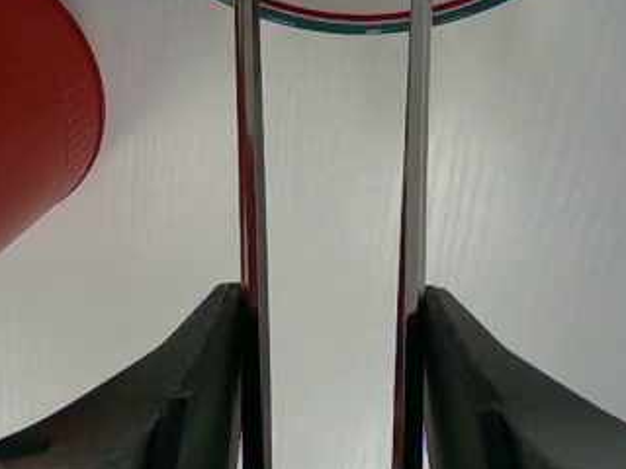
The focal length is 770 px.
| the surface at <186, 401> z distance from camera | 3.6 in |
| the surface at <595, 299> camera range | 11.4 in |
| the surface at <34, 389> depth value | 14.0 in |
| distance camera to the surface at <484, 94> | 10.4 in |
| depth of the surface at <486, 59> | 10.1 in |
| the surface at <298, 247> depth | 11.9 in |
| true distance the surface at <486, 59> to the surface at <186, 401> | 7.8 in |
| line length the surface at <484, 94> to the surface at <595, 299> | 3.6 in |
